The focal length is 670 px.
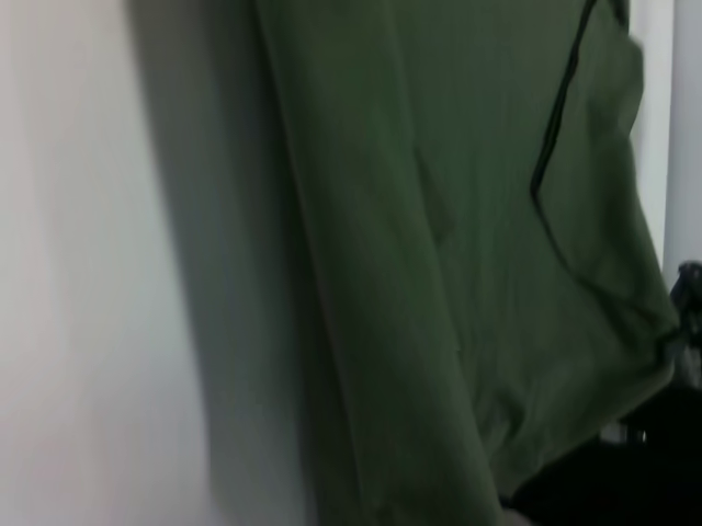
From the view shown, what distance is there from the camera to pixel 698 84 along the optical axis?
0.812 meters

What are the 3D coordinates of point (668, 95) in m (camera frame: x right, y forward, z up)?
(0.386, 0.803, 0.205)

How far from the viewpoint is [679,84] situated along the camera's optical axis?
82.1 cm

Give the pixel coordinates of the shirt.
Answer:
(439, 219)

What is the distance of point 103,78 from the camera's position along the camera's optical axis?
0.545ft

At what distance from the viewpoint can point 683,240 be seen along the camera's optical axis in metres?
0.836

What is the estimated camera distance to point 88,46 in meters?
0.162

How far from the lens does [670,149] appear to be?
32.78 inches

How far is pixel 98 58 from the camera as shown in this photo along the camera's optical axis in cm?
16.4

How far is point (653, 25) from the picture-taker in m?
0.703
